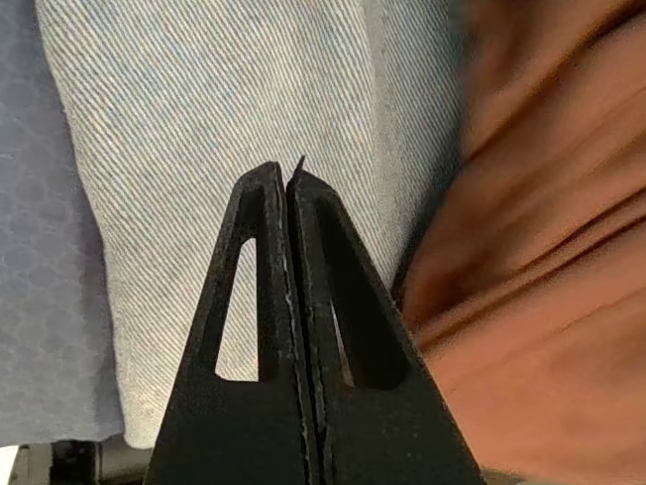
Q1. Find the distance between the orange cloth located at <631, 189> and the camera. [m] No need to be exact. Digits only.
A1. 0.17

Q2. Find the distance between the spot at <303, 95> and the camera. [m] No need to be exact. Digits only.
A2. 0.17

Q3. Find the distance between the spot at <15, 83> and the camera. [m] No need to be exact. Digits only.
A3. 0.13

